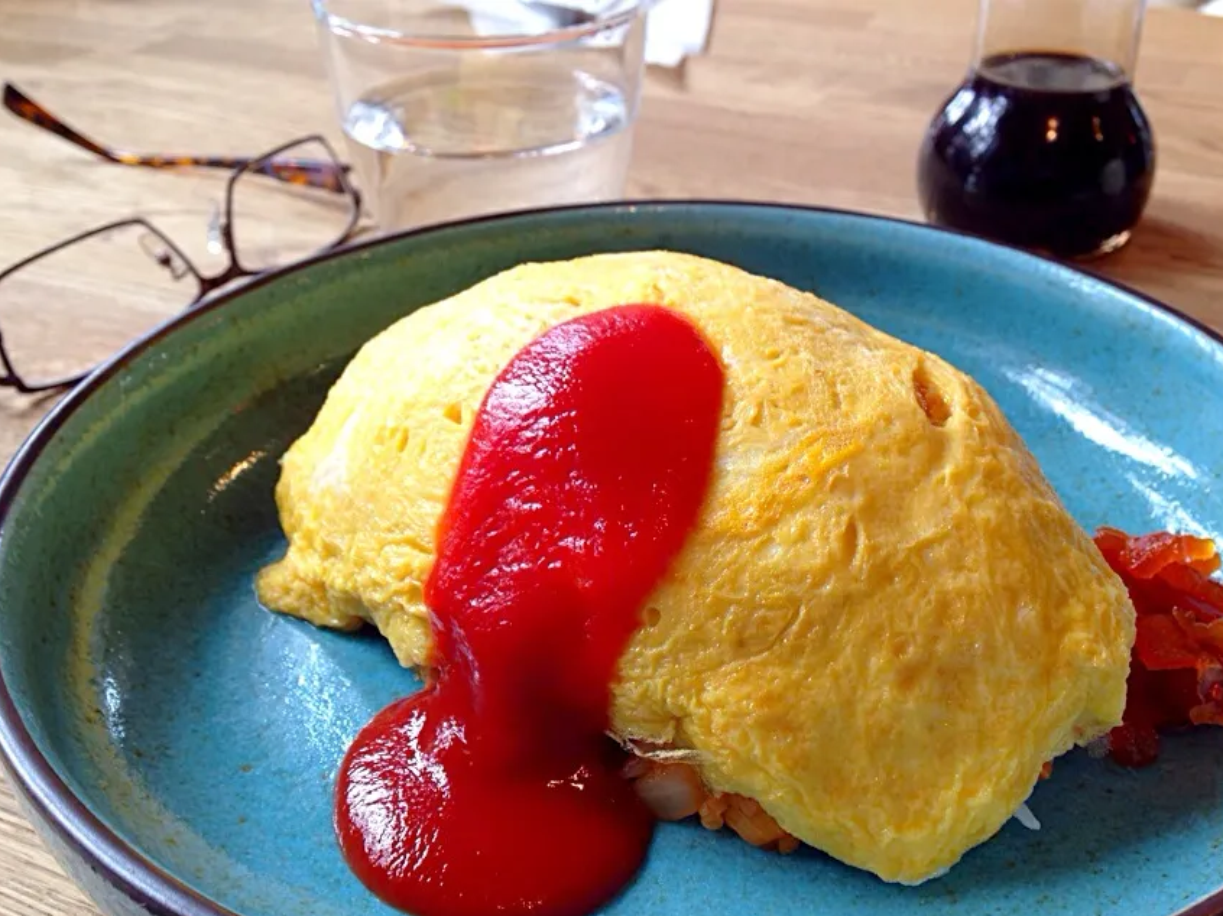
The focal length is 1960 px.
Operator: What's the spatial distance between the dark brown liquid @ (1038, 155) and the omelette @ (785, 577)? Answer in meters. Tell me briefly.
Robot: About 0.243 metres apart.
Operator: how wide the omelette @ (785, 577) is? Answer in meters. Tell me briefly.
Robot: My estimate is 0.093 metres.
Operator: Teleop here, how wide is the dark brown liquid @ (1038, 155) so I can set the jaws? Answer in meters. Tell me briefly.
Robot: 0.069 metres or so.
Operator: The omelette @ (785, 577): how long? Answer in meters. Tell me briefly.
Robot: close to 0.165 metres
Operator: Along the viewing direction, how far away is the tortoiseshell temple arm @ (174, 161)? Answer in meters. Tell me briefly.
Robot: Approximately 0.665 metres.
